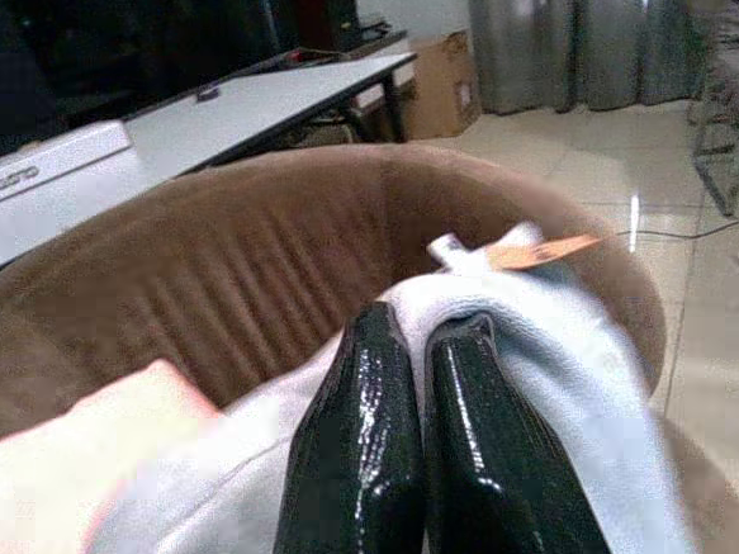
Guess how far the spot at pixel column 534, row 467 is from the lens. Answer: around 6.2 cm
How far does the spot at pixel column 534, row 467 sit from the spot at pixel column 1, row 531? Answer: around 47.7 cm
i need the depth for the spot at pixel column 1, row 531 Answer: around 39.1 cm
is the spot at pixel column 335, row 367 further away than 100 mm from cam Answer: no
